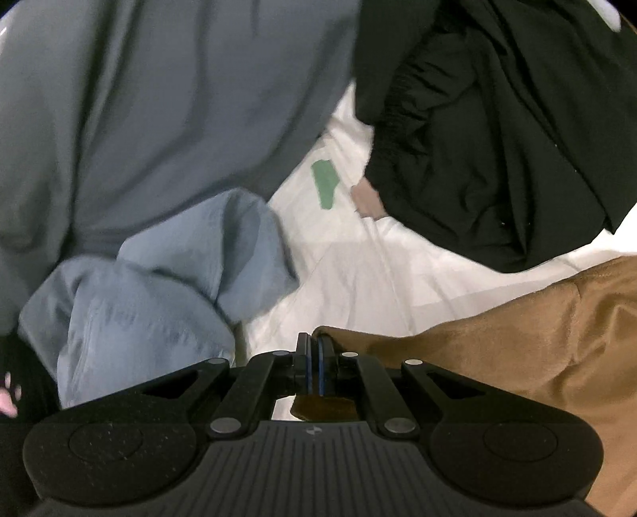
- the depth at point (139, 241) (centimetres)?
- 24.0 cm.
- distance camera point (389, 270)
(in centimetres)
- 22.7 cm.
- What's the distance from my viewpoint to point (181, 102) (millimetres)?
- 203 mm.
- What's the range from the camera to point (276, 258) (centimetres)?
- 26.7 cm.
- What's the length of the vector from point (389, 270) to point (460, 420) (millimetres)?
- 176 mm.
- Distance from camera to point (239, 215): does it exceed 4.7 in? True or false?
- True.
